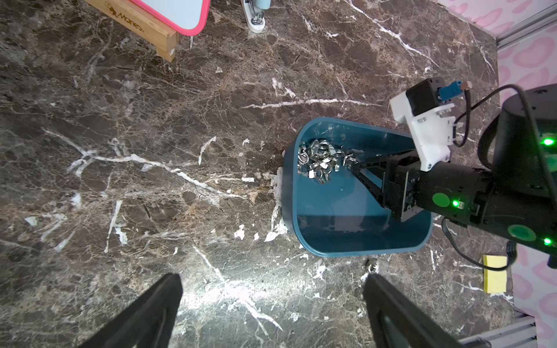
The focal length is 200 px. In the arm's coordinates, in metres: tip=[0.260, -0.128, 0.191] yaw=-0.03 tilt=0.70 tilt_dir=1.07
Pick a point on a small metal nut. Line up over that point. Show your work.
Small metal nut: pixel (372, 265)
Going straight down, the gripper lands at: (224, 233)
Error right in the image ≈ 0.249 m
Error up in the image ≈ -0.064 m
Image right, in the arm's axes = (cos(yaw), sin(yaw)) = (cos(-0.03), sin(-0.03)) = (1.000, -0.030)
Image up, in the arm's axes = (-sin(yaw), cos(yaw)) = (0.030, 1.000)
Move = error right × image right + error up × image up = 0.249 × (1.000, -0.030) + (-0.064) × (0.030, 1.000) = (0.247, -0.071) m
Goal = tip + move = (0.260, -0.128) + (0.247, -0.071) = (0.507, -0.199) m
Length of the move = √(0.247² + (-0.071)²) = 0.257 m
Already lined up (within 0.02 m)? 0.257 ≥ 0.02, so no
